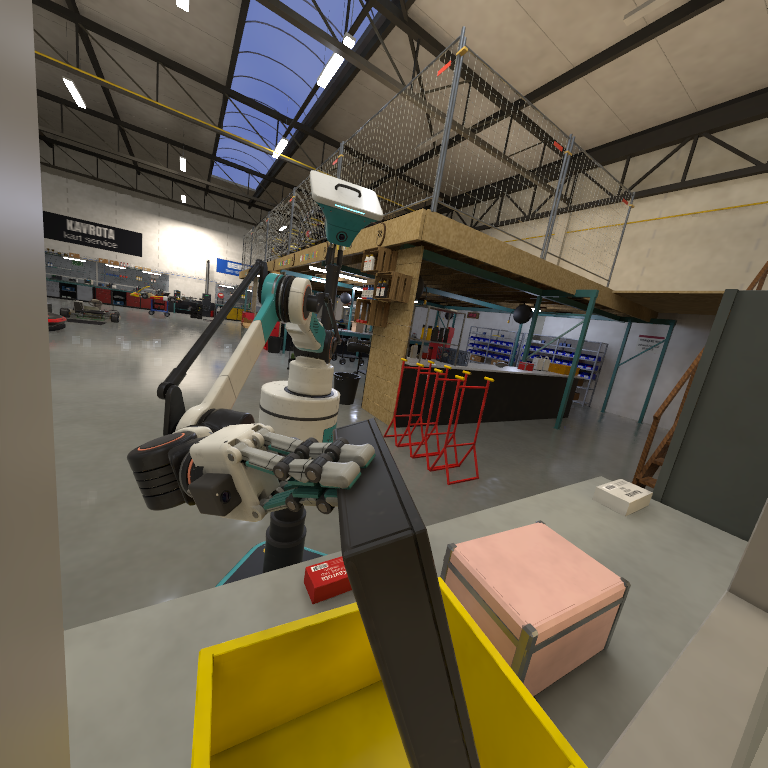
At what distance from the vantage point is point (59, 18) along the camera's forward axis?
701.6cm

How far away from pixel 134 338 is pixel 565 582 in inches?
384.85

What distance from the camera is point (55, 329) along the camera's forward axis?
6.859m

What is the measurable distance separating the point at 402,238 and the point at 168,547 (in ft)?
11.959

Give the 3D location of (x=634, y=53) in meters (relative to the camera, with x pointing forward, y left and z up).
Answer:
(5.696, -4.589, 6.054)

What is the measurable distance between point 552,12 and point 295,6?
512.1 cm

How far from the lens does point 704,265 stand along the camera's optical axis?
6.716 meters

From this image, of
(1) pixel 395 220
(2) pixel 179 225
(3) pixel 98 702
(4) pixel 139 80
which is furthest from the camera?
(2) pixel 179 225

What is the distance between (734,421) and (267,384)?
5.953 ft

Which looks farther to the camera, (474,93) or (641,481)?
(474,93)

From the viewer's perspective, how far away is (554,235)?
948.2 cm

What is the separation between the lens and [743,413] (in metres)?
1.195

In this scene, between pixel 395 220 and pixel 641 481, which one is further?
pixel 395 220

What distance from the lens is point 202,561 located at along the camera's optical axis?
63.96 inches

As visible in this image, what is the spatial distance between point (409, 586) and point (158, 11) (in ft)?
36.229

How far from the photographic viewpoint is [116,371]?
471.6 cm

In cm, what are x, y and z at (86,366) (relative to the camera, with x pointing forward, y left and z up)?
(472.3, 451.8, 26.6)

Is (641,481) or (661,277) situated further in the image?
(661,277)

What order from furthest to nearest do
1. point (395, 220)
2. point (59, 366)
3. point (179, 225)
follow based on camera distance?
point (179, 225) > point (59, 366) > point (395, 220)

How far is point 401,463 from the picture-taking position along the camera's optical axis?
124.18 inches

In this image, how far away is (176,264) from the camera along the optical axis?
57.381ft

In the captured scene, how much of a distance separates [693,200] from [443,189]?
7982 mm

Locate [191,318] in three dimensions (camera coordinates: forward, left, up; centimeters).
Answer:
(1593.2, 986.3, 335.6)
